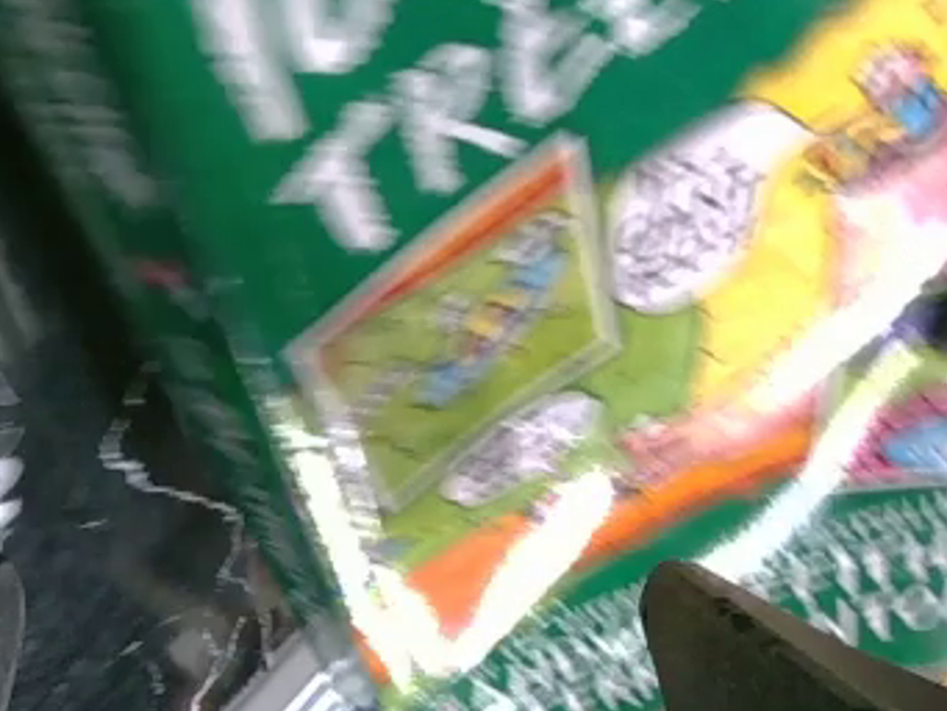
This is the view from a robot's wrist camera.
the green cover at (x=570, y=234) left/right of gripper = Right.
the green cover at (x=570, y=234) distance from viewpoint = 0.11 m.
